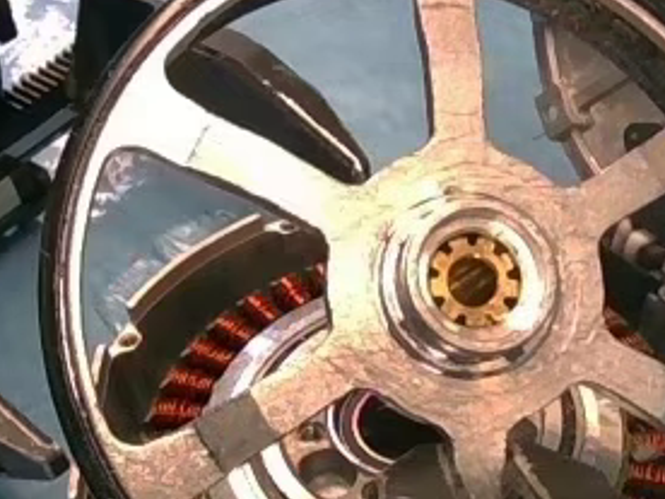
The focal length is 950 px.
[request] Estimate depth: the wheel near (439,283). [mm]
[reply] roughly 96 mm
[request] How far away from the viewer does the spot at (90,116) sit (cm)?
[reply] roughly 9.8 cm
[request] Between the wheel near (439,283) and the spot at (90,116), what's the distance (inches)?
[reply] roughly 1.5 in
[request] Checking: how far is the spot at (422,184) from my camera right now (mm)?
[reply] roughly 99 mm
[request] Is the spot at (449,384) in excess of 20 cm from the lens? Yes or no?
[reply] no
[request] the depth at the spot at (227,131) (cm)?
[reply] roughly 10.0 cm
